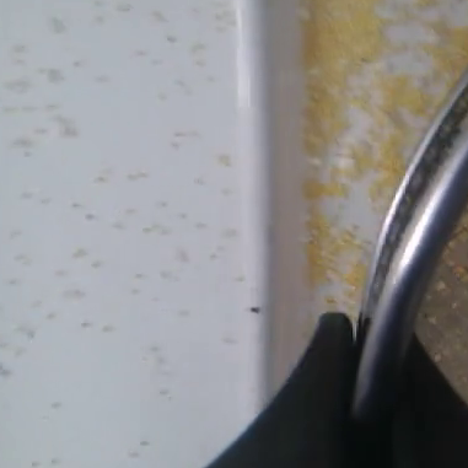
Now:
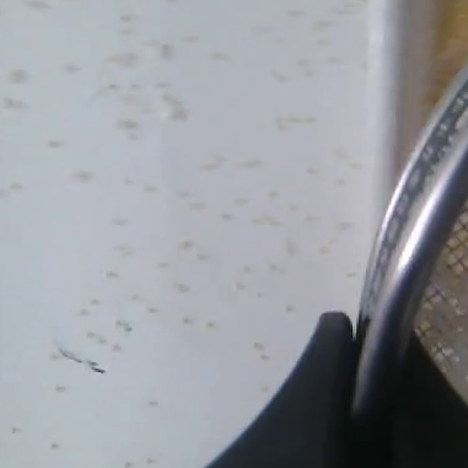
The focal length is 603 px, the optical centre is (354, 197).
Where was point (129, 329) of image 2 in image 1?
[30, 335]
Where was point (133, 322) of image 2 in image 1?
[33, 328]
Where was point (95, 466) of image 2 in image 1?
[2, 467]
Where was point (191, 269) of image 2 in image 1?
[86, 276]
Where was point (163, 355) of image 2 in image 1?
[64, 359]
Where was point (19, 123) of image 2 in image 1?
out of view
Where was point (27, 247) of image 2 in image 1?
out of view
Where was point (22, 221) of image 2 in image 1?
out of view
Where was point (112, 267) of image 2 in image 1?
[11, 275]
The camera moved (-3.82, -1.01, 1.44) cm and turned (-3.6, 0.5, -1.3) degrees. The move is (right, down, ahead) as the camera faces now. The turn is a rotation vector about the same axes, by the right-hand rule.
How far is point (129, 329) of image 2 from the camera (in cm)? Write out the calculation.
Match in image 1: (30, 335)
Lens distortion: small
Without the rotation = (30, 335) rotated by (3.6, -0.5, 1.3) degrees = (24, 289)
Shift in x = 24 - 129 = -105 px
Pixels from centre = 24 - 354 = -330 px
Depth = (focal length * move right - pixels from centre * move ahead) / shift = (603 * (-3.82) - (-330) * 1.44) / (-105) = (-2303.46 - (-475.2)) / (-105) = -1828.26 / (-105) = 17.4 cm
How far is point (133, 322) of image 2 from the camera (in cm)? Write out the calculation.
Match in image 1: (33, 328)
Lens distortion: small
Without the rotation = (33, 328) rotated by (3.6, -0.5, 1.3) degrees = (27, 282)
Shift in x = 27 - 133 = -106 px
Pixels from centre = 27 - 354 = -327 px
Depth = (focal length * move right - pixels from centre * move ahead) / shift = (603 * (-3.82) - (-327) * 1.44) / (-106) = (-2303.46 - (-470.88)) / (-106) = -1832.58 / (-106) = 17.3 cm
